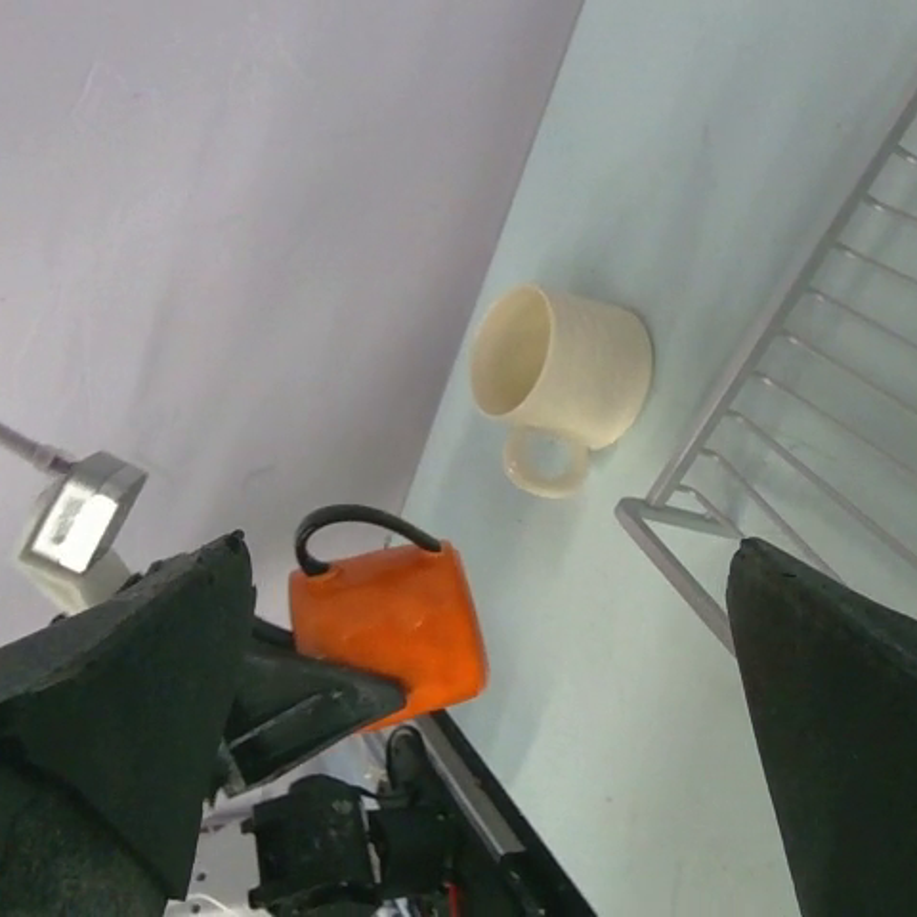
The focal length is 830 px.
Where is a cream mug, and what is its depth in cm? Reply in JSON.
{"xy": [560, 358], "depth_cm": 50.2}
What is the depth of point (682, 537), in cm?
49.9
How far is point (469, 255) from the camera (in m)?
0.802
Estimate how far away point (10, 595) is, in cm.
70.9
